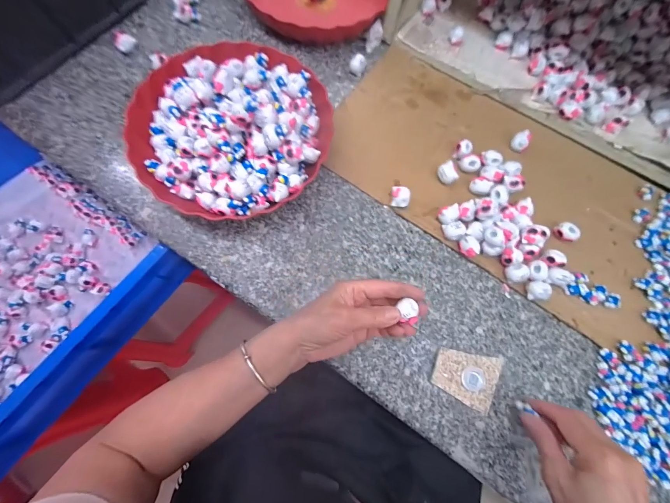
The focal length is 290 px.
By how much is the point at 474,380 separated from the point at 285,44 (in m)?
0.536

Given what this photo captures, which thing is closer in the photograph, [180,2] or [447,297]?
[447,297]

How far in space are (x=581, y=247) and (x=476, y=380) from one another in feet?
0.803

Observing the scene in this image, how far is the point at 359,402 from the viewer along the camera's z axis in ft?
1.422

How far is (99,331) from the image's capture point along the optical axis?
1.523ft

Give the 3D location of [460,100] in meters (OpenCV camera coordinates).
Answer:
(0.189, -0.227, 0.443)

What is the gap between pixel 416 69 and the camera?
456mm

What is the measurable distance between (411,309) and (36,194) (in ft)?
2.455

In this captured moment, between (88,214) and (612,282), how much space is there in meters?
0.855

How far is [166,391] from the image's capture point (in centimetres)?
28.5

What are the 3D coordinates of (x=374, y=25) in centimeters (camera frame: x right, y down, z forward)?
(6.0, -34.0, 44.5)

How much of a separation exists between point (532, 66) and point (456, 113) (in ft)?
0.453

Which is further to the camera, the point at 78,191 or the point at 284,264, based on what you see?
the point at 78,191

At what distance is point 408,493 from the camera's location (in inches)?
15.12

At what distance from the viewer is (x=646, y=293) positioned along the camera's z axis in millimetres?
375

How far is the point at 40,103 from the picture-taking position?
0.399 meters

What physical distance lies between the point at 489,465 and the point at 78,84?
2.327 feet

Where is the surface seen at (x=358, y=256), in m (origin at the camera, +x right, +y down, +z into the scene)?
(0.030, 0.006, 0.374)

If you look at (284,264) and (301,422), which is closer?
(284,264)

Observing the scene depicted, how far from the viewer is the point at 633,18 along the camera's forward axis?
1.493 feet

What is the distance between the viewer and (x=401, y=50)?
0.460 meters

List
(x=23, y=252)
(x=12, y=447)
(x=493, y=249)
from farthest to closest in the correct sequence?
1. (x=23, y=252)
2. (x=12, y=447)
3. (x=493, y=249)

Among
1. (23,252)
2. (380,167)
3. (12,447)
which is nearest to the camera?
(380,167)
